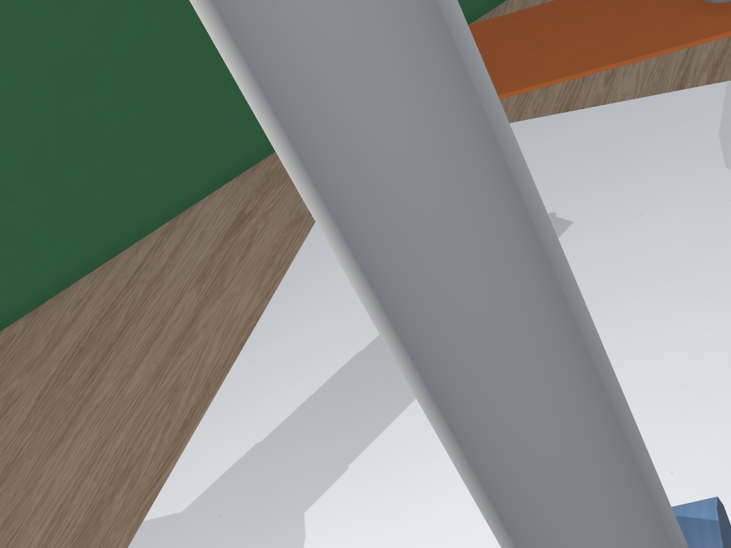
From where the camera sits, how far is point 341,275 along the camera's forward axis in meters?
1.25

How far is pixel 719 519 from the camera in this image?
526 mm

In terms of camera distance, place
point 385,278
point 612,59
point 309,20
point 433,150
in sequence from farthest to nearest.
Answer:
1. point 612,59
2. point 385,278
3. point 433,150
4. point 309,20

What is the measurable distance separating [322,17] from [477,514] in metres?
0.65

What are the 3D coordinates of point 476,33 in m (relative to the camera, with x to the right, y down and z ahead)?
(0.126, -0.274, 1.894)

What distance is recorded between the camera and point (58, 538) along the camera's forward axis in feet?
8.94

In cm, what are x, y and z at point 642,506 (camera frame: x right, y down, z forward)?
(7.9, 6.6, 47.3)

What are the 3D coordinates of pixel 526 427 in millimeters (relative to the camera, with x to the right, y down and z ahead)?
(41, 39, 426)

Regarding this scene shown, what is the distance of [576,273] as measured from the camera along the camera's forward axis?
1.13 meters

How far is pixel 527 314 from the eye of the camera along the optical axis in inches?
15.84

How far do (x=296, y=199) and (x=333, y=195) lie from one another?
3155mm

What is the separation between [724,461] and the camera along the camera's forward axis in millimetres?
908

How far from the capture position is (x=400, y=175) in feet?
1.19

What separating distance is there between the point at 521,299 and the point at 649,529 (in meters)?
0.11

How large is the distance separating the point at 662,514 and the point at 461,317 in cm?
12.6

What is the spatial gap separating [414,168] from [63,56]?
3170 mm

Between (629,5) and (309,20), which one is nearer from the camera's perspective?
(309,20)

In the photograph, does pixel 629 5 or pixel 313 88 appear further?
pixel 629 5

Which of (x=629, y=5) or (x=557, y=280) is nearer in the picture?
(x=557, y=280)

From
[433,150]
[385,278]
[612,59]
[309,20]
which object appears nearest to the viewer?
[309,20]

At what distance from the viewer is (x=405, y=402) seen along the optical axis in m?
1.07

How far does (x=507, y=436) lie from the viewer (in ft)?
1.41

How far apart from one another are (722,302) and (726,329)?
30 mm
